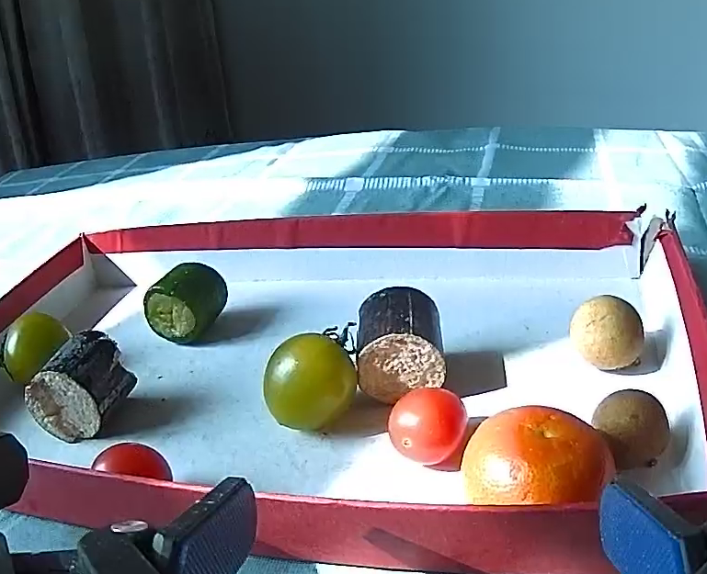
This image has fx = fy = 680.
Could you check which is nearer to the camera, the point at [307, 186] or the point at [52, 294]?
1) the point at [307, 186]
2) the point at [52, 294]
2
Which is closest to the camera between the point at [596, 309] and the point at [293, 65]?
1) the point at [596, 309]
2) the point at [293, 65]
1
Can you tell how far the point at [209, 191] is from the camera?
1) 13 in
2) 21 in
2
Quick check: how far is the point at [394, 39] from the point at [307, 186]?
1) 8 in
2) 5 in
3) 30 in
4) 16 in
3
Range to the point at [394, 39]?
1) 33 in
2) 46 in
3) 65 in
2
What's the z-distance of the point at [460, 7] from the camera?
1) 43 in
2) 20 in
1
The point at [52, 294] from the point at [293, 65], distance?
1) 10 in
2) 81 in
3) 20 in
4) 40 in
4
